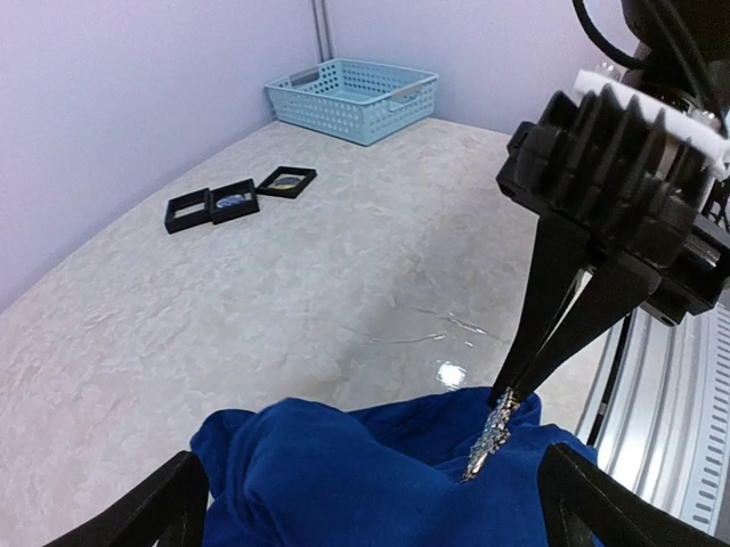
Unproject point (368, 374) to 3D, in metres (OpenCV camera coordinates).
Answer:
(0.004, 0.089, 0.335)

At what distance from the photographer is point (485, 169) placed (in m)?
0.564

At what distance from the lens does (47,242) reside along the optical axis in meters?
0.505

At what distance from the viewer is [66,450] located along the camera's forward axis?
28.8cm

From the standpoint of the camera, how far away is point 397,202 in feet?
1.709

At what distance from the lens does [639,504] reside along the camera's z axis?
61 millimetres

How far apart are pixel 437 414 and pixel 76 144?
631mm

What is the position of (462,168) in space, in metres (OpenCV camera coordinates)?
(0.146, -0.153, 0.571)

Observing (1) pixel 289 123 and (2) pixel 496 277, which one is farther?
(1) pixel 289 123

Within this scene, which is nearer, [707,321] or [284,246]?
[707,321]

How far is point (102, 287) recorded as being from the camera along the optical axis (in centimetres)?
46.3

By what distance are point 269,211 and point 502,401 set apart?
1.508 ft

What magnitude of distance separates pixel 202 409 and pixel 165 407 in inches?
1.57

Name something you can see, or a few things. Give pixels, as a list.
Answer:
- brooch [487,435]

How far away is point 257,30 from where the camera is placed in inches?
26.94

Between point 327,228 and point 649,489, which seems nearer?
point 649,489

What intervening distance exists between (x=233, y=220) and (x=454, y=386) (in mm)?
375

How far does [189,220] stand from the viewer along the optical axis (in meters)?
0.531
